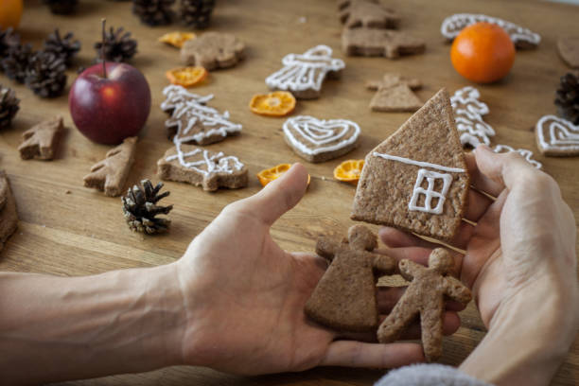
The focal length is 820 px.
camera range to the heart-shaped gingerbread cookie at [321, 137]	28.1 inches
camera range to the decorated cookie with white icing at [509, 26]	34.3 inches
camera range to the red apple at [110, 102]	27.2 inches
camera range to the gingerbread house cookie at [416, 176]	23.4 inches
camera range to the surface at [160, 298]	21.2 inches
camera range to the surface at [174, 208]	26.2 inches
